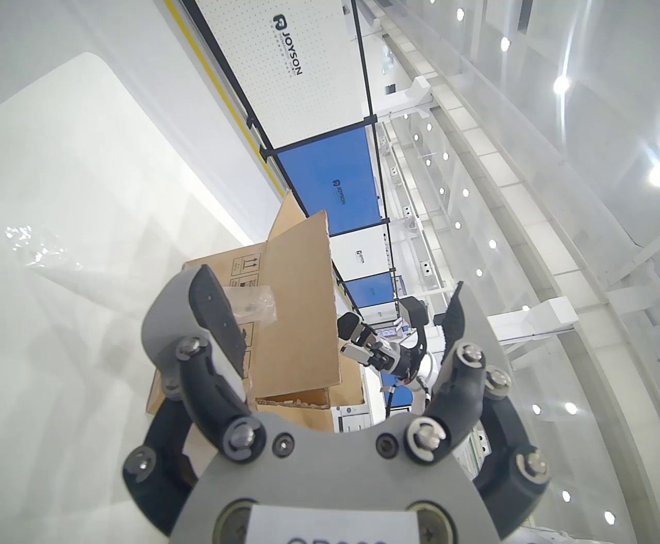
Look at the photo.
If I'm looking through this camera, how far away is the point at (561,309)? About 391.5 cm
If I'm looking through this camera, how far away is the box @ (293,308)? About 29.4 cm
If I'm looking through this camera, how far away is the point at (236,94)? About 208.4 cm
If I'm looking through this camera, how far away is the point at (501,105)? About 484.9 cm
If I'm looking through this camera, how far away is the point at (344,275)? About 474.1 cm
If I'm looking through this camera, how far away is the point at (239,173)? About 197.0 cm
